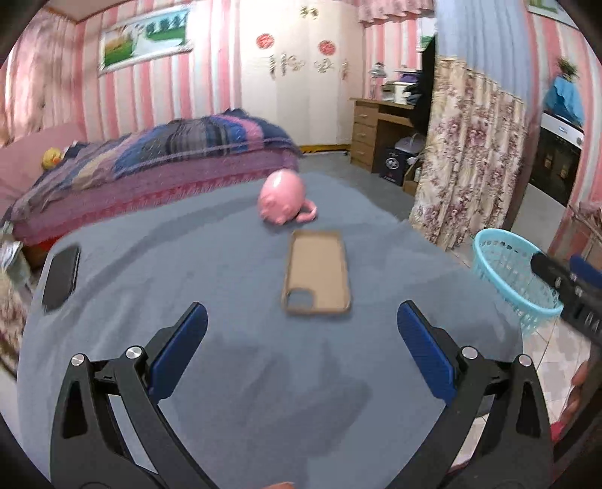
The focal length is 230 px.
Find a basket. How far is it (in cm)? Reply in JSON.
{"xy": [499, 263], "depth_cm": 40.5}
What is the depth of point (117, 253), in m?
0.306
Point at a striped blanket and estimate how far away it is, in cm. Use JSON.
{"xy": [180, 151], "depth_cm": 102.2}
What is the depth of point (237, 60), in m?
2.208
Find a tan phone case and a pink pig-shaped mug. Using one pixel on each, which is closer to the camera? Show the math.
Tan phone case: pixel (315, 274), depth ≈ 29.3 cm
Pink pig-shaped mug: pixel (283, 201), depth ≈ 36.8 cm
Compare the depths: 29.3 < 36.8
Closer: tan phone case
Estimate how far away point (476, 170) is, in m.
0.830
